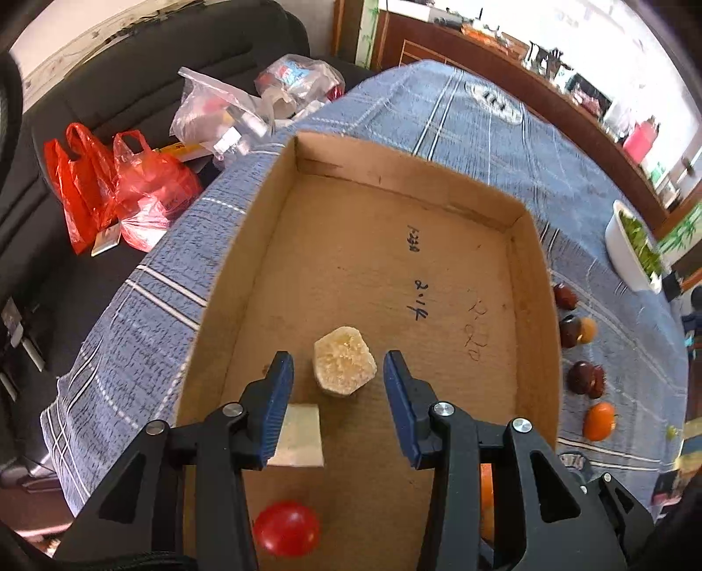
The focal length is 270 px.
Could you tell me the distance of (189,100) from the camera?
51.9 centimetres

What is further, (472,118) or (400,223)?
(472,118)

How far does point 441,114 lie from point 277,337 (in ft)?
1.111

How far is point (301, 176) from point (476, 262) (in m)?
0.152

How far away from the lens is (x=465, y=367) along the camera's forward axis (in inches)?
5.99

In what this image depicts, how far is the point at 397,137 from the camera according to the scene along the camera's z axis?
0.242 m

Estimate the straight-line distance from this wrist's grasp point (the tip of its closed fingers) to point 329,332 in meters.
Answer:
0.024

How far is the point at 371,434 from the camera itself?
131 millimetres

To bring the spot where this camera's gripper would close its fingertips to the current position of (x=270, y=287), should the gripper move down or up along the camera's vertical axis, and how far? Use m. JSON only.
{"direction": "up", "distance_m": 0.035}

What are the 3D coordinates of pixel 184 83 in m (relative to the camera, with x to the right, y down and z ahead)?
(-0.469, -0.626, 0.551)

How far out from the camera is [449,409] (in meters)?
0.075

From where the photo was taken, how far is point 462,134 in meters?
0.276

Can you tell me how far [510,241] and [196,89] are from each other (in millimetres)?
757

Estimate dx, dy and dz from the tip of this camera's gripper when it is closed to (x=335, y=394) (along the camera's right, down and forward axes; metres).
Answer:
(-0.001, 0.016, -0.008)

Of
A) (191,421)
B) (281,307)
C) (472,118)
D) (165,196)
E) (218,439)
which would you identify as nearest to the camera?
(218,439)

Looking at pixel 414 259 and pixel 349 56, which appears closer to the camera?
pixel 414 259

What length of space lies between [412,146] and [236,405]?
0.268 m

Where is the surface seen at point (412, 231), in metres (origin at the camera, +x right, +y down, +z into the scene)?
(0.055, -0.041, 0.190)

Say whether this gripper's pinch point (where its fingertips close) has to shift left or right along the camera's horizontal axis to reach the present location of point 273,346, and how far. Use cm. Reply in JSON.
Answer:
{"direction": "left", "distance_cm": 3.5}

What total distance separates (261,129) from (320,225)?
1.711 ft

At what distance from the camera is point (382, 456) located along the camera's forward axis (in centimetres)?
12.6

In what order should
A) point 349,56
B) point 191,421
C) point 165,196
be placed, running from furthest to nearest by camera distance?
1. point 349,56
2. point 165,196
3. point 191,421

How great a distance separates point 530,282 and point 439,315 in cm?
8.5

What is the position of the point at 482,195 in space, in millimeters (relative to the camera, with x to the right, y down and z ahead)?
(118, -75, 188)

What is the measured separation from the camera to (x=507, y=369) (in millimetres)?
155

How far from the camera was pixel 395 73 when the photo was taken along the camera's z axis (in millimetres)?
327

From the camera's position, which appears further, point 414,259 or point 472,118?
point 472,118
